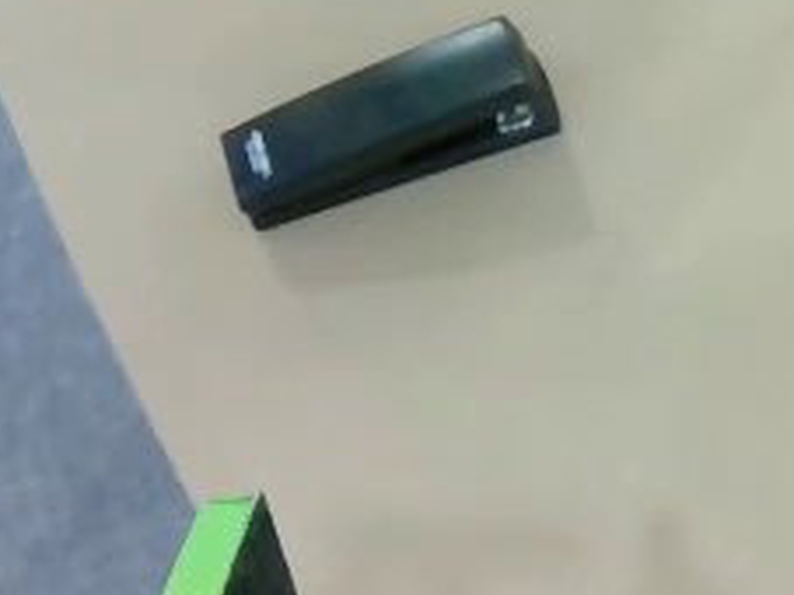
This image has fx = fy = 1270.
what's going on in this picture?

a camera looks down at a black stapler lying on a beige table, with a green-and-black gripper tip poking in at the bottom and a blue-grey floor off to the left.

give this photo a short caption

black stapler on a beige table

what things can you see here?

a black stapler on a beige tabletop, a bit of blue-grey floor, and a green and black gripper tip at the bottom edge.

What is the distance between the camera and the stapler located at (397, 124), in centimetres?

Approximately 43.0 cm

